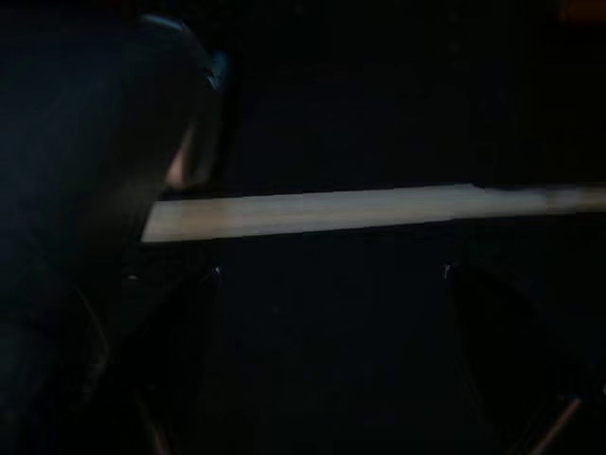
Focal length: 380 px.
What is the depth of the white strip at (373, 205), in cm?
57.5
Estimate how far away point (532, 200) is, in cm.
60.1
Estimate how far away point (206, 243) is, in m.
0.571
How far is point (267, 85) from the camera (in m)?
0.527
